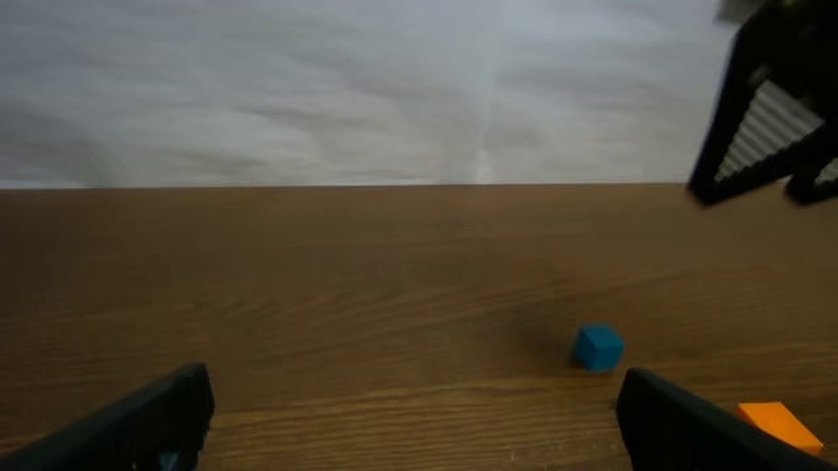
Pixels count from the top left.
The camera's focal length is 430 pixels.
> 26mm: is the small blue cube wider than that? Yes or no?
Yes
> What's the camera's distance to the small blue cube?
340mm
